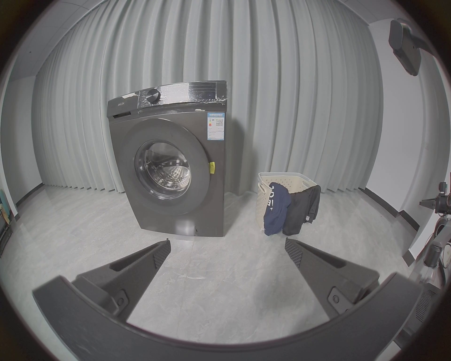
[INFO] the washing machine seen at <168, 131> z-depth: 43.4cm
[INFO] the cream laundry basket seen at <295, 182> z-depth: 89.6cm
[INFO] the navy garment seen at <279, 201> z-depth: 60.2cm
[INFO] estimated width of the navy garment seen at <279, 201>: 11.0cm
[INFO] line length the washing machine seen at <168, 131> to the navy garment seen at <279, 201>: 61.5cm
